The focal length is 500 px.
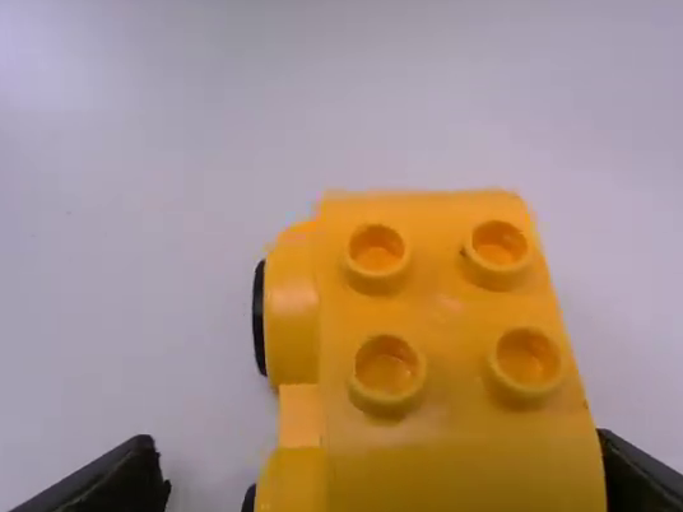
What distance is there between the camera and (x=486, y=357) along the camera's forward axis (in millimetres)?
72

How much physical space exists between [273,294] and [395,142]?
3.71 inches

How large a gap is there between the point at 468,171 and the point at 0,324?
13.7cm

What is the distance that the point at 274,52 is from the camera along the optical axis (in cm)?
19.3

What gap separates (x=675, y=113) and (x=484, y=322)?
5.93 inches

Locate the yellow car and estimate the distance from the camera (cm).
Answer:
[455, 488], 6.5 cm

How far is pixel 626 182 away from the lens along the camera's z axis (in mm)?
155

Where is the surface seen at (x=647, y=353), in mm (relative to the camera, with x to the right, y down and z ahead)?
(78, 25, 122)

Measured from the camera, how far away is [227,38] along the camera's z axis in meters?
0.20

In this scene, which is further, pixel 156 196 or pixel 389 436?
pixel 156 196

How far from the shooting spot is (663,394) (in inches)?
4.55

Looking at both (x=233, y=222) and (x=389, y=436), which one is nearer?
(x=389, y=436)

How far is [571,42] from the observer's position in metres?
0.20

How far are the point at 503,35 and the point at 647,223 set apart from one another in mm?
100

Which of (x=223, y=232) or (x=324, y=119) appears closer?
(x=223, y=232)

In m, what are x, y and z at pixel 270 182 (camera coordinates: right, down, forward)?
(-0.021, -0.022, 0.155)

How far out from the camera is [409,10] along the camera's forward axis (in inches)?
8.26

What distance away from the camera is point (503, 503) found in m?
0.06
